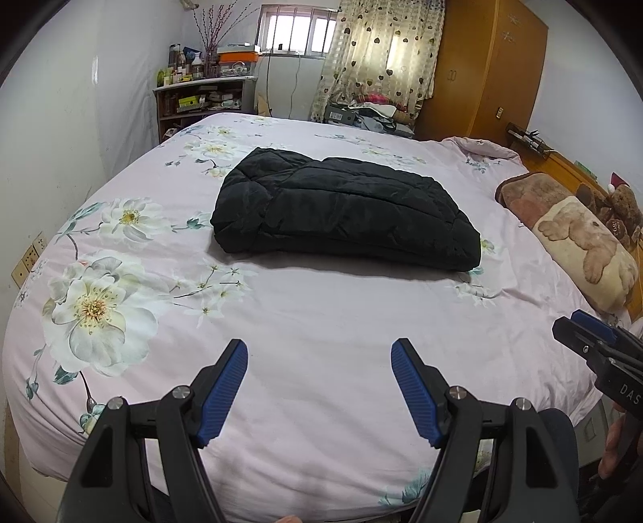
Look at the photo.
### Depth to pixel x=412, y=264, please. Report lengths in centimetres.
43.5 centimeters.

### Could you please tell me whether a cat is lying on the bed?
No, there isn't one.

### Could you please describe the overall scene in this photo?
This is a bedroom seen from above a bed with pale, flower-patterned bedding, where a dark folded item rests in the middle. A pillow and a stuffed toy are on the right, while a small shelf, a window with a patterned curtain and a tall wardrobe are at the back. Black gripper jaws with blue pads reach in from the bottom and right.

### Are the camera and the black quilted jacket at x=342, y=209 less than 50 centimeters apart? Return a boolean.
True

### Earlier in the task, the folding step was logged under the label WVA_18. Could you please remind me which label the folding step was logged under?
WVA_18

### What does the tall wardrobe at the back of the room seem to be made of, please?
Wood

